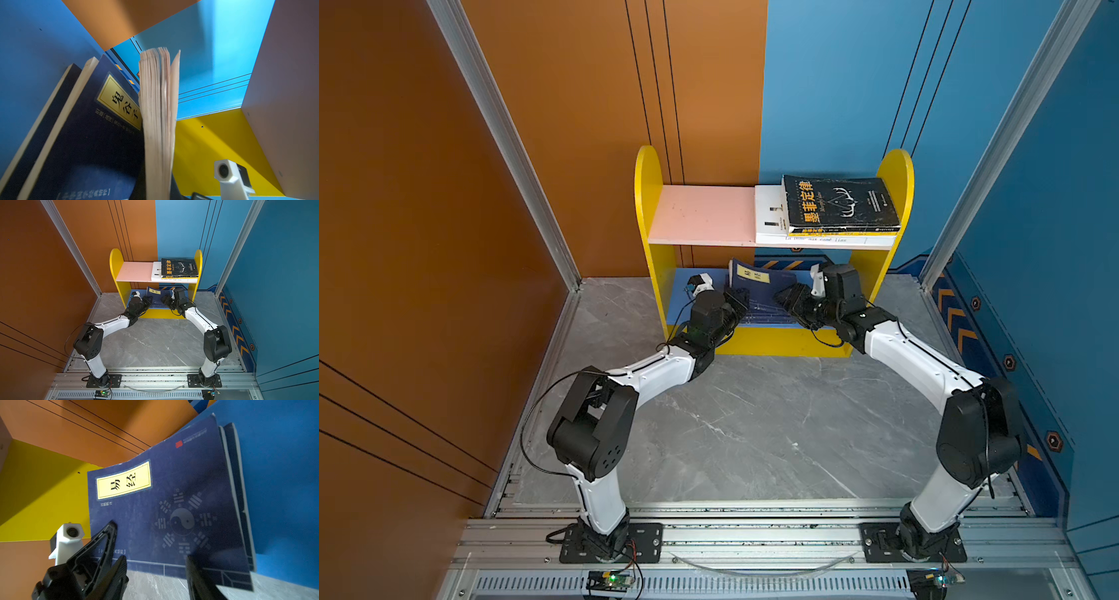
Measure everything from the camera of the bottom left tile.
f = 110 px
The navy book at pixel (164,503) has a depth from the camera of 12.6 centimetres.
The z-distance from the camera to the spot at pixel (217,501) is 9.7 centimetres.
Between the spot at pixel (108,524) and the spot at pixel (180,524), the object deeper in the scene is the spot at pixel (108,524).
The segment joining the navy book at pixel (164,503) and the spot at pixel (180,524) has a length of 2.7 centimetres.
In camera coordinates, the spot at pixel (100,413) has a depth of 33.6 centimetres.
